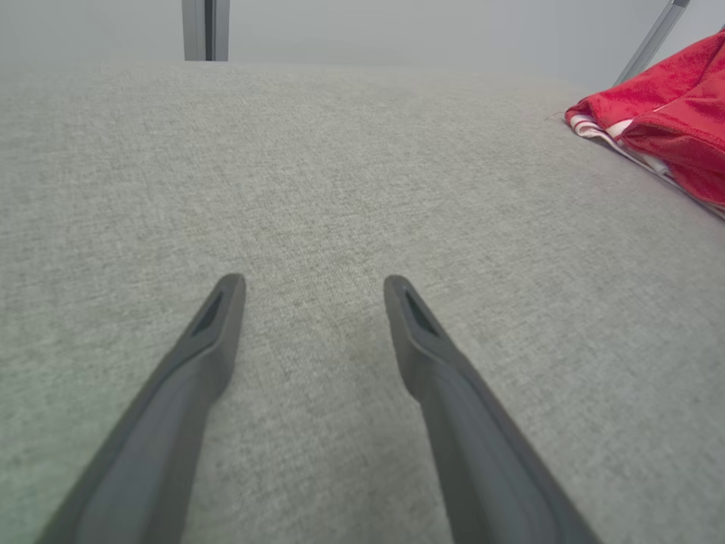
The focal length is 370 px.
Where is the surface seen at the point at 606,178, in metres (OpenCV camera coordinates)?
(0.144, -0.055, 0.229)

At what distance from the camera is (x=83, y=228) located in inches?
4.20

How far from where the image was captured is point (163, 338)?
0.300ft

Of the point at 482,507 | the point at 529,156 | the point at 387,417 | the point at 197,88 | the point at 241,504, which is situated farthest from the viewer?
the point at 529,156

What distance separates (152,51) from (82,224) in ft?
1.619

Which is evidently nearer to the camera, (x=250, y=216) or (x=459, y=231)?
(x=250, y=216)

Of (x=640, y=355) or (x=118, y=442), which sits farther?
(x=640, y=355)

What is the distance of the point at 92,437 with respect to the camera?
0.074 metres

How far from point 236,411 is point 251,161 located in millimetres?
105

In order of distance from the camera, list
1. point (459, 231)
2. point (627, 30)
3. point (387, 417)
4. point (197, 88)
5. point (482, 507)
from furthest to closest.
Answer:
point (627, 30) → point (197, 88) → point (459, 231) → point (387, 417) → point (482, 507)

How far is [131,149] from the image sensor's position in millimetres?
138

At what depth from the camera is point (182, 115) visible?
0.164 meters

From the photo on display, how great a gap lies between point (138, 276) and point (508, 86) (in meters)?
0.324

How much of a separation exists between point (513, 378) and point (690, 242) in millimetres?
164

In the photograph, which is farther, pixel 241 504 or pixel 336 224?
pixel 336 224

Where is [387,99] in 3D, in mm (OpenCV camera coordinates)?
(16, -108, 231)

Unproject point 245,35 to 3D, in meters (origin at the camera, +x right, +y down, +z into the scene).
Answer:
(-0.172, -0.348, 0.515)

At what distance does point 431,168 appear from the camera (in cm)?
18.4

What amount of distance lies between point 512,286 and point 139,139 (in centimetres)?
15.9

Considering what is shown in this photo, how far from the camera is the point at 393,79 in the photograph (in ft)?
0.851

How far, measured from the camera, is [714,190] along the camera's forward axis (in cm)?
24.9

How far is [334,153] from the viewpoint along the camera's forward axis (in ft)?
0.560
